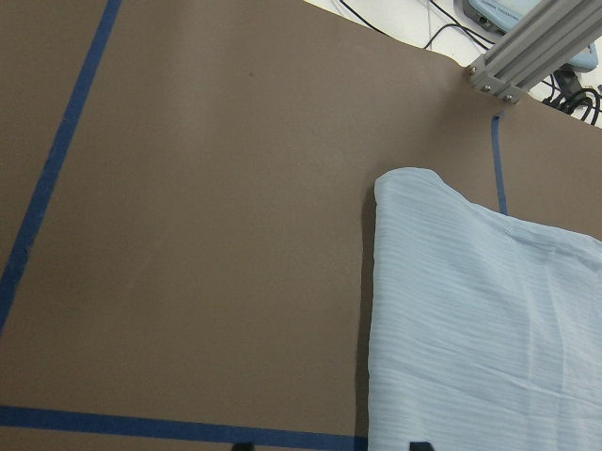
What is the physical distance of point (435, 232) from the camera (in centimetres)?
39.9

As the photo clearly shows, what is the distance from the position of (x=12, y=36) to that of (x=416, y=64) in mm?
376

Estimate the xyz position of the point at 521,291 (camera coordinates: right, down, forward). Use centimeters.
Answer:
(20.8, 6.0, 41.3)

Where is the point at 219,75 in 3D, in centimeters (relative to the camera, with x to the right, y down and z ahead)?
(-6.9, -13.0, 37.1)

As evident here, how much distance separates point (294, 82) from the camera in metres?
0.402

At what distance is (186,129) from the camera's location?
340 millimetres

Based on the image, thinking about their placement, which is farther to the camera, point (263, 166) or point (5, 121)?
point (263, 166)

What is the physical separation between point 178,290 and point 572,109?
0.692m

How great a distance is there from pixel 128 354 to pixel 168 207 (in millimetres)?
103

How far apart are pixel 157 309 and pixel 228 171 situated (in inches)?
4.66

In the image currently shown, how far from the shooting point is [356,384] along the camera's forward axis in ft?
1.037

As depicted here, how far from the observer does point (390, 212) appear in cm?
38.5

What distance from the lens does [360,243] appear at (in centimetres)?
36.4

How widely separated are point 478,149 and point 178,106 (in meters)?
0.311

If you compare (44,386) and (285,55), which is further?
(285,55)

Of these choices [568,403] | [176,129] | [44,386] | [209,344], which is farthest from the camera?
[568,403]

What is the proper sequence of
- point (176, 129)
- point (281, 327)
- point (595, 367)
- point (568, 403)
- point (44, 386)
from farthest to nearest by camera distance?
point (595, 367), point (568, 403), point (176, 129), point (281, 327), point (44, 386)

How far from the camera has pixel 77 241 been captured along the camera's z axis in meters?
0.279

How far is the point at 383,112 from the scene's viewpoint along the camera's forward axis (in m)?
0.433

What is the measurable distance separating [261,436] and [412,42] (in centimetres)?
59.8

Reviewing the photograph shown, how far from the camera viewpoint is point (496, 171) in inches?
18.32

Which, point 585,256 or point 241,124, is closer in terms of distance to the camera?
point 241,124

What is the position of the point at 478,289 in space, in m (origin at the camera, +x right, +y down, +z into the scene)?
(0.158, 0.055, 0.392)
